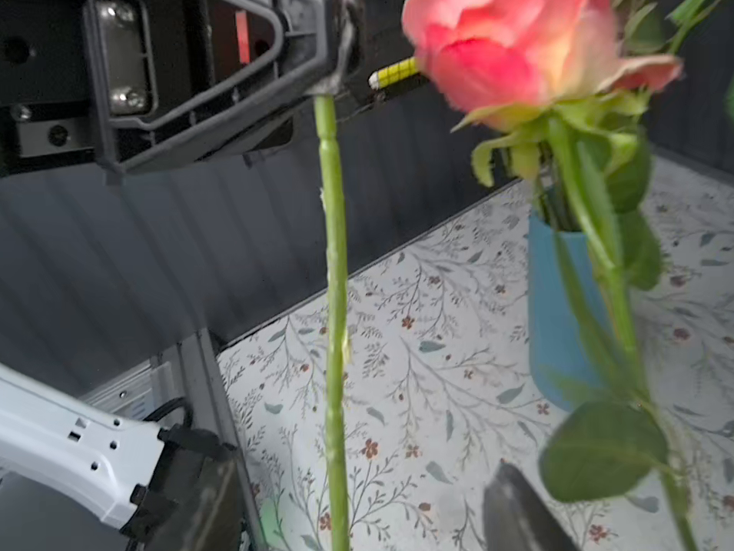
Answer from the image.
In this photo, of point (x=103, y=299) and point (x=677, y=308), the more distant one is point (x=103, y=299).
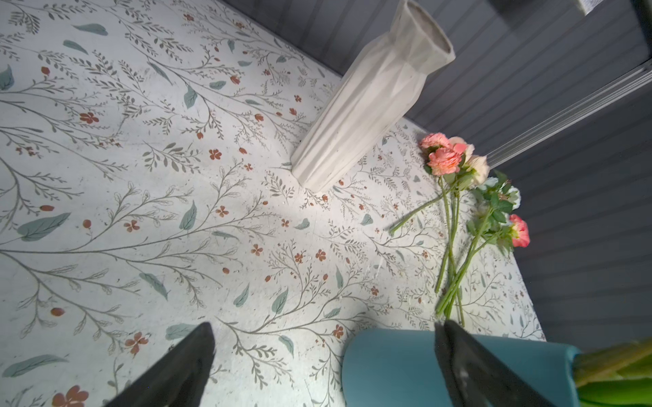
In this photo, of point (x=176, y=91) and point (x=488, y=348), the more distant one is point (x=176, y=91).
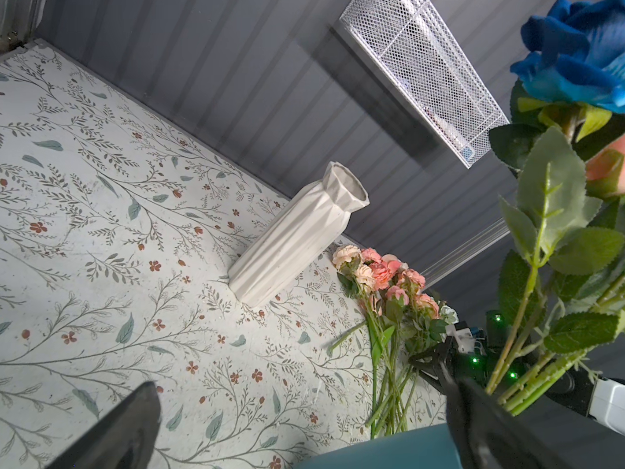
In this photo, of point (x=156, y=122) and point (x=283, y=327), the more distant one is point (x=156, y=122).
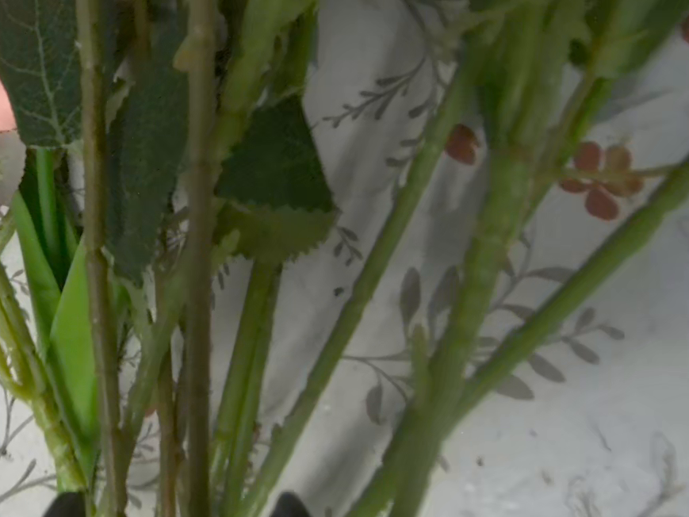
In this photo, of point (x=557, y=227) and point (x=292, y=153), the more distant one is point (x=557, y=227).
